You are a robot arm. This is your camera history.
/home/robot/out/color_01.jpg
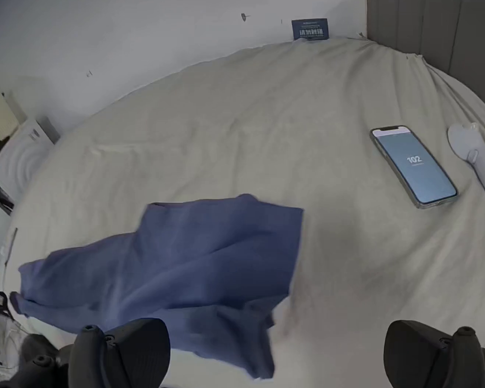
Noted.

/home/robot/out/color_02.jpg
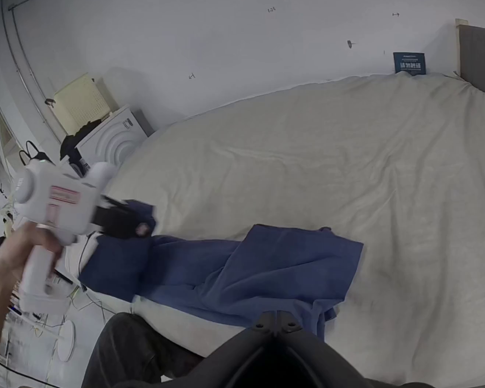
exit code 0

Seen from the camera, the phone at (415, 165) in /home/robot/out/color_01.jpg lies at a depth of 8.1 in.
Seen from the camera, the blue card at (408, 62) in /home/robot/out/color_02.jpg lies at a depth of 27.9 in.
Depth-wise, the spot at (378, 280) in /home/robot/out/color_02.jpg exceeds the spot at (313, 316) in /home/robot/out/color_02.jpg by 1.1 in.
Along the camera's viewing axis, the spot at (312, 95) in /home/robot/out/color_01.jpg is 14.3 in out.
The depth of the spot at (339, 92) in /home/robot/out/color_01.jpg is 13.7 in.
